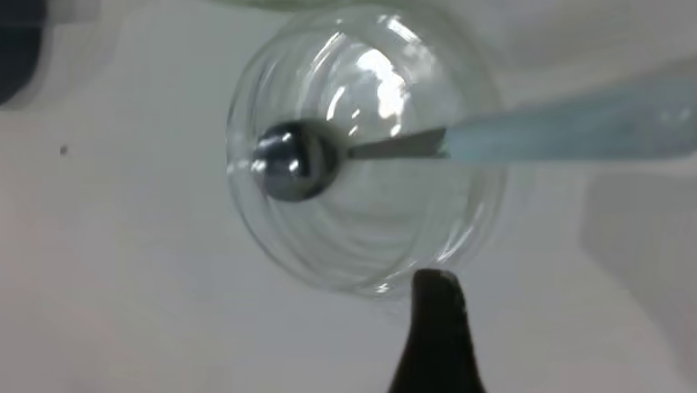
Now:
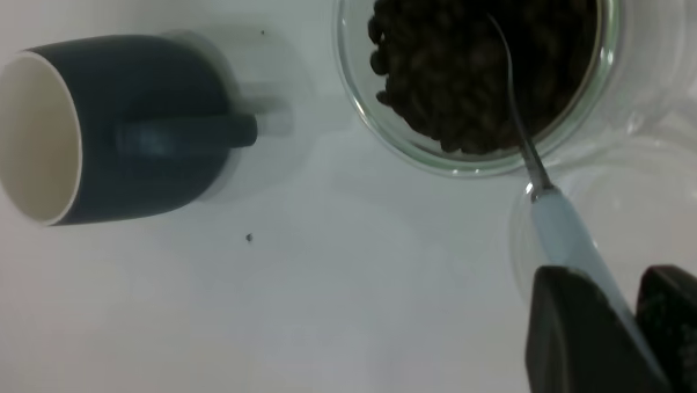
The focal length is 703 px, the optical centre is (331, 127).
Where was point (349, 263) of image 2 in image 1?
[161, 170]
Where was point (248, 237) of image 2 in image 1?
[63, 149]
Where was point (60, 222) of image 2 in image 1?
out of view
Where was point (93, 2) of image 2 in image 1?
out of view
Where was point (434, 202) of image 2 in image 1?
[242, 85]
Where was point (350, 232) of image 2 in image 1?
[161, 132]
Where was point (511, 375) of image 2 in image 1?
[324, 292]
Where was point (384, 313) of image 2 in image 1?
[198, 227]
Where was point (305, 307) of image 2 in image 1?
[121, 227]
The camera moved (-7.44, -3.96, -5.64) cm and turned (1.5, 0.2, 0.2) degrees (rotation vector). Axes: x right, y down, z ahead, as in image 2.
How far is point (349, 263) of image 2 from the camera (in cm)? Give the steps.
In image 1: (161, 170)
Lens distortion: small
Corrected for the turn = (161, 170) rotated by (-1.5, -0.2, -0.2) degrees = (158, 189)
Parallax in x = 158 - 349 = -191 px
Pixels from centre = 158 - 331 = -173 px
Depth = (focal length × move right - pixels from centre × move ahead) / parallax = (703 × (-7.44) - (-173) × (-5.64)) / (-191) = (-5230.32 - 975.72) / (-191) = -6206.04 / (-191) = 32.5 cm
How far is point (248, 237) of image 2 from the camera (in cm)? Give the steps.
In image 1: (63, 149)
Lens distortion: small
Corrected for the turn = (63, 149) rotated by (-1.5, -0.2, -0.2) degrees = (60, 168)
Parallax in x = 60 - 248 = -188 px
Pixels from centre = 60 - 331 = -271 px
Depth = (focal length × move right - pixels from centre × move ahead) / parallax = (703 × (-7.44) - (-271) × (-5.64)) / (-188) = (-5230.32 - 1528.44) / (-188) = -6758.76 / (-188) = 36.0 cm
